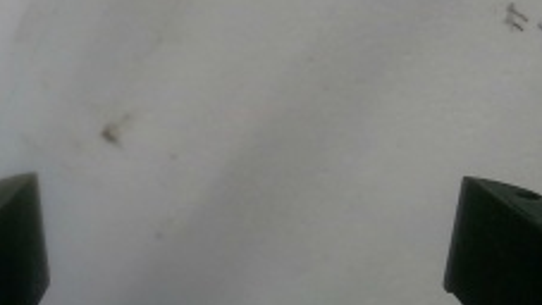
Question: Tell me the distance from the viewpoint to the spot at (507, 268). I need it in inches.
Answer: 3.6

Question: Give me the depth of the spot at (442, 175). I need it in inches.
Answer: 7.6

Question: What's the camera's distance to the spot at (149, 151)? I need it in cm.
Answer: 19.0

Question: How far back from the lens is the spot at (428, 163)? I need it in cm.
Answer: 19.3

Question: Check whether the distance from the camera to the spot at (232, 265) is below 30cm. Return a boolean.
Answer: True

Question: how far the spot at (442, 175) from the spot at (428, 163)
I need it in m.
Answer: 0.007

